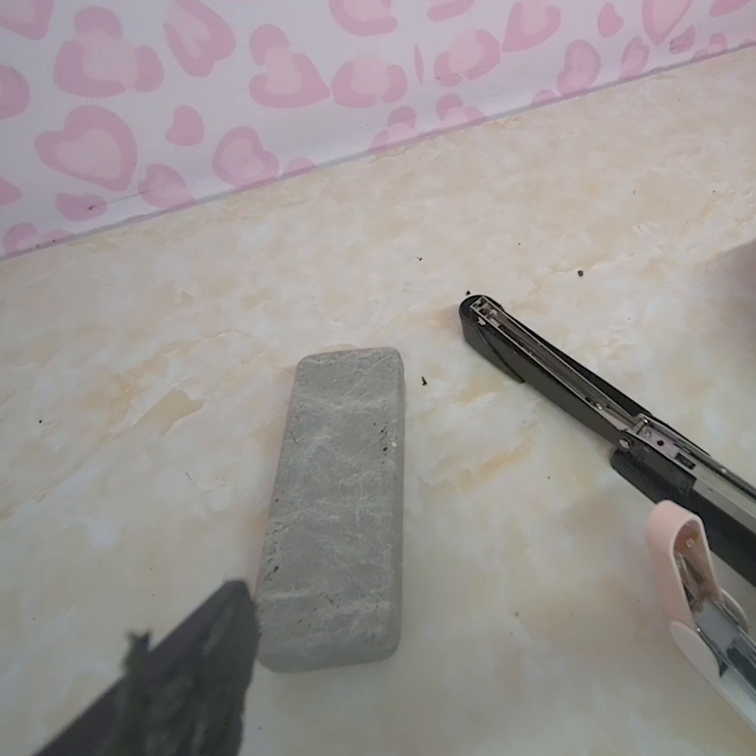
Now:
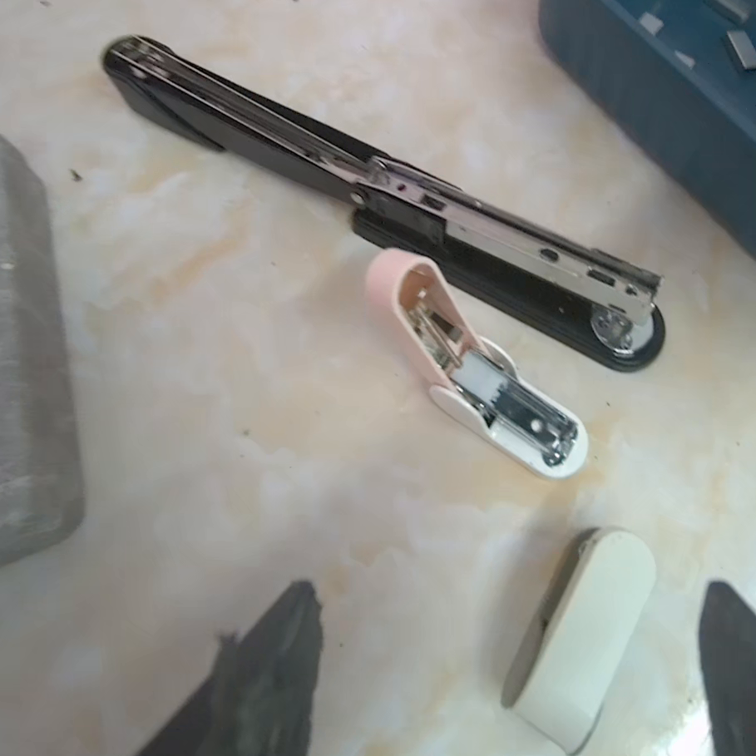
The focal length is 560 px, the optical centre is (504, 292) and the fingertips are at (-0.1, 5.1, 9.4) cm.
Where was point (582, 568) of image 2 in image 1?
out of view
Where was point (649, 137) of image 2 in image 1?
out of view
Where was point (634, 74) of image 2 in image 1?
out of view
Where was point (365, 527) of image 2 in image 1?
[602, 734]
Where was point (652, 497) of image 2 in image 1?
out of view
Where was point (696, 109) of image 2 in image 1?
out of view
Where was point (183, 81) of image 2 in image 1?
[508, 331]
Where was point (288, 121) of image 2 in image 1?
[575, 371]
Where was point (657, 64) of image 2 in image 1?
out of view
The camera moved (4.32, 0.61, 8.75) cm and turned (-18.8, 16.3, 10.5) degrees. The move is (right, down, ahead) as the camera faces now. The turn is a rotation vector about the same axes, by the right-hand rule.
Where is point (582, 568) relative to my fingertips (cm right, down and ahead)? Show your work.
Match in image 1: out of view, so can't triangulate
Depth ≈ 18.4 cm
Right of the camera ≈ 2.6 cm
Down from the camera ≈ 8.5 cm
Offset = (right, down, depth) - fingertips = (2.6, 8.5, 18.4) - (-0.1, 5.1, 9.4) = (2.7, 3.4, 9.0) cm
Between the fingers? no
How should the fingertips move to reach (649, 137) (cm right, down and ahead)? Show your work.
Match in image 1: out of view, so can't triangulate
Depth ≈ 28.7 cm
Right of the camera ≈ 7.4 cm
Down from the camera ≈ -7.5 cm
Offset = (right, down, depth) - fingertips = (7.4, -7.5, 28.7) - (-0.1, 5.1, 9.4) = (7.5, -12.6, 19.3) cm
Between the fingers? no
